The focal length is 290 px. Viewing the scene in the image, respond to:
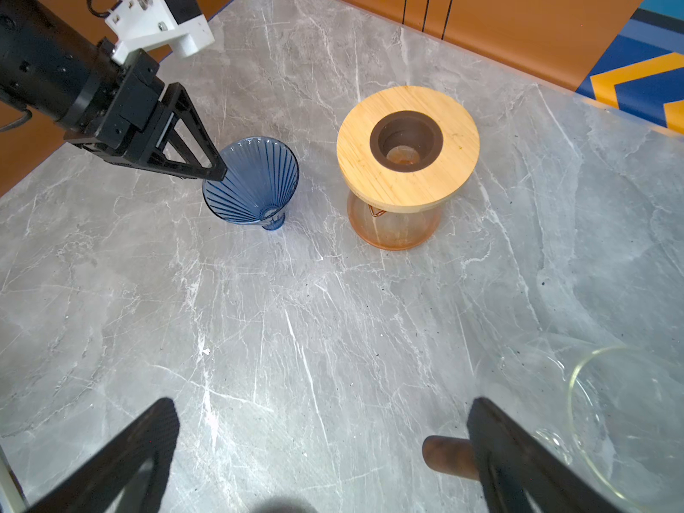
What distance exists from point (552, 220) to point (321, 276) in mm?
257

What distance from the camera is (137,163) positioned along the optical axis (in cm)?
19.6

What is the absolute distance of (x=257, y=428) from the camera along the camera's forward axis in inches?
10.72

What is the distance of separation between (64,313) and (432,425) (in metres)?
0.418

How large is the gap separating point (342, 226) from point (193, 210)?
19.3cm

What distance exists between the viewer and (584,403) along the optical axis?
0.873 ft

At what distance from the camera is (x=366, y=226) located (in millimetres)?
334

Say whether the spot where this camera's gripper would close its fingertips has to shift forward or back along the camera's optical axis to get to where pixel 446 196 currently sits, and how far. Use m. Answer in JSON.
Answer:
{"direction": "forward", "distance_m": 0.134}

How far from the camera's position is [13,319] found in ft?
1.063

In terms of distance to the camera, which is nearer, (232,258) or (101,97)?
(101,97)

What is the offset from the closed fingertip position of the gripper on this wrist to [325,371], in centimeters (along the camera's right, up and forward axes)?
(-1.1, -5.8, 19.0)

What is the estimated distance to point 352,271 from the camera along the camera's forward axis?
0.319 meters

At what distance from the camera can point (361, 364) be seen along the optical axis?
28.7 cm

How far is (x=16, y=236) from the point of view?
36.4cm

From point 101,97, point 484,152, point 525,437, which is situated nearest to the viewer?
point 525,437

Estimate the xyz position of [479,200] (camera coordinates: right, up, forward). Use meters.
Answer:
(0.156, 0.061, 0.339)

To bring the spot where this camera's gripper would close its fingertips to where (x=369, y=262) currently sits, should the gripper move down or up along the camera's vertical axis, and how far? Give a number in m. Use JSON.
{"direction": "up", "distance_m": 0.042}

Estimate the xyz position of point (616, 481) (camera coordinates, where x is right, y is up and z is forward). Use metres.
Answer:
(0.218, -0.168, 0.248)

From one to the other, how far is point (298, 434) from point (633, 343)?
0.317 metres

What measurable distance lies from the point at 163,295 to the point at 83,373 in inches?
4.26

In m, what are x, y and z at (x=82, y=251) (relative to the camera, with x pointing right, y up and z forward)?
(-0.331, 0.006, 0.349)

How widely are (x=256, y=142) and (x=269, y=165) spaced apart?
0.083ft

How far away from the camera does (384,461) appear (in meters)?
0.259

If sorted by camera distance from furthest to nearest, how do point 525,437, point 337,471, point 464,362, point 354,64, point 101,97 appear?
point 354,64 → point 464,362 → point 337,471 → point 101,97 → point 525,437

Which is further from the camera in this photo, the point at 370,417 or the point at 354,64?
the point at 354,64

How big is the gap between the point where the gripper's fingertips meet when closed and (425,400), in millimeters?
210
